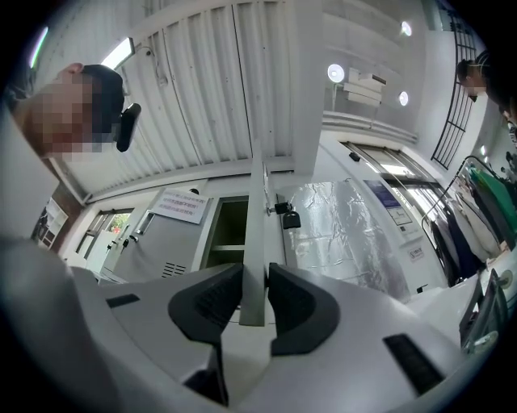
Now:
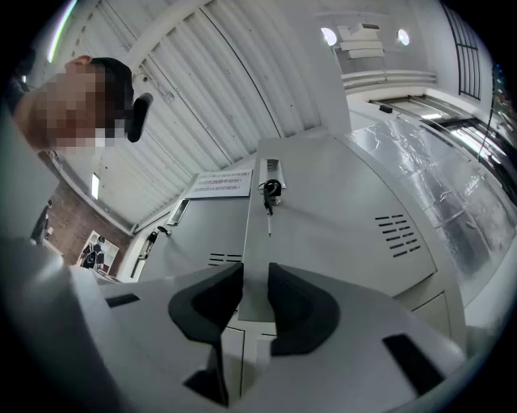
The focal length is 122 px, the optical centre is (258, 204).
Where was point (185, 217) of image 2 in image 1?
[150, 229]
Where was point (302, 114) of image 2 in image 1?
[277, 141]
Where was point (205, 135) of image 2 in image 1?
[184, 130]
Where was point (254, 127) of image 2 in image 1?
[231, 139]
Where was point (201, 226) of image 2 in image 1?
[161, 240]
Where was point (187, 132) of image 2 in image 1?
[167, 121]
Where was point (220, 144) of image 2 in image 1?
[196, 143]
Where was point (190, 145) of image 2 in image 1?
[166, 134]
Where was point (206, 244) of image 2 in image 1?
[164, 254]
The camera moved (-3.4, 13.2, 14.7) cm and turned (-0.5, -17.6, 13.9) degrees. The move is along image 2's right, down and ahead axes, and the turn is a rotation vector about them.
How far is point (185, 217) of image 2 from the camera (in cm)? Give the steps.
In image 1: (150, 229)
Lens distortion: too large to triangulate
Depth by eye ≈ 31.8 cm
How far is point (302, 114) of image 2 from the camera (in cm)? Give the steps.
In image 1: (277, 141)
Lens distortion: too large to triangulate
Depth by eye ≈ 113.9 cm
